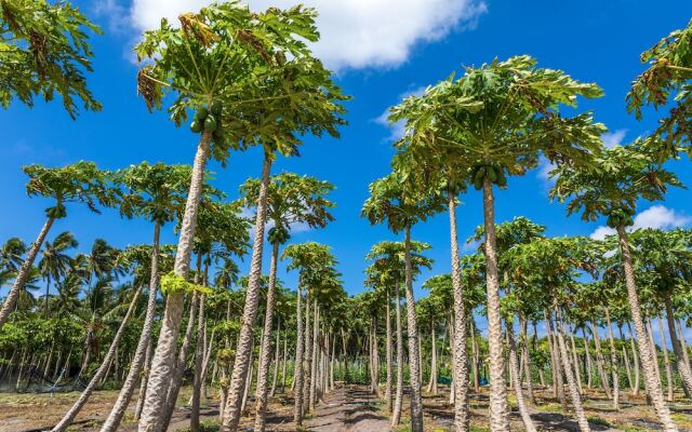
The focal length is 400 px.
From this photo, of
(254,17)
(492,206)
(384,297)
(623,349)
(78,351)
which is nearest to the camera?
(254,17)

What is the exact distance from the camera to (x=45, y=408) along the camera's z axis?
3412 centimetres

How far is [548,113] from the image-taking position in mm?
10375

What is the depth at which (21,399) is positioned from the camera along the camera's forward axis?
41438 mm

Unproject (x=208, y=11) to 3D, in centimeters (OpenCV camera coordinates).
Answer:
(-299, -445, 860)

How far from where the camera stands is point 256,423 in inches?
623

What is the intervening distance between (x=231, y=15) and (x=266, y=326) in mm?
12748

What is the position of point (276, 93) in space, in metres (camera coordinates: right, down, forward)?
(-1.92, -3.38, 10.91)

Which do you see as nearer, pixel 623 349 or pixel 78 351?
pixel 623 349

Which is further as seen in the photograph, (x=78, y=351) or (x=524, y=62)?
(x=78, y=351)

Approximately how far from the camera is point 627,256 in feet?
55.2

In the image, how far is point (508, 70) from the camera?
10.1 metres

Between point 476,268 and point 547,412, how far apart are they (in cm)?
1523

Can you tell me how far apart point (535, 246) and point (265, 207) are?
12.0 metres

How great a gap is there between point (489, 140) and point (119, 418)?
18.8m

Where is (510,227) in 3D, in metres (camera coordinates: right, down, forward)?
(9.29, 0.64, 22.31)

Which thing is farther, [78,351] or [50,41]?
[78,351]

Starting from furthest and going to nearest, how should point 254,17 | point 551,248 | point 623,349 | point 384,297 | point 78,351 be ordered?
point 78,351 → point 623,349 → point 384,297 → point 551,248 → point 254,17

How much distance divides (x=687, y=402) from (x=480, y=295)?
27195mm

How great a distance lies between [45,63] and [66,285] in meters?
65.3

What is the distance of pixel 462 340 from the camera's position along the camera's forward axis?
15117 millimetres

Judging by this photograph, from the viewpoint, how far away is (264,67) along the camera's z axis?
32.4 feet

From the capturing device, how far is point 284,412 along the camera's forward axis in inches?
1254
